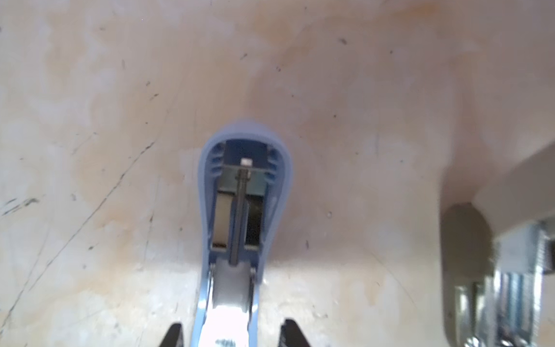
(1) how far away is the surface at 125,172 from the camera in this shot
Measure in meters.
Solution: 0.13 meters
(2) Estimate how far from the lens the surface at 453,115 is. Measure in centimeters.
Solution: 14 centimeters
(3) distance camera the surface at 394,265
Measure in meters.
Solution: 0.14 meters
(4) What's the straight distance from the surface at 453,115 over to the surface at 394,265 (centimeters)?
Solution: 6 centimeters
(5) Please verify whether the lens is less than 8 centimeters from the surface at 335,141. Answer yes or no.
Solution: No
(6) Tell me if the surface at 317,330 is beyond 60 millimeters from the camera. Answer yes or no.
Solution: Yes
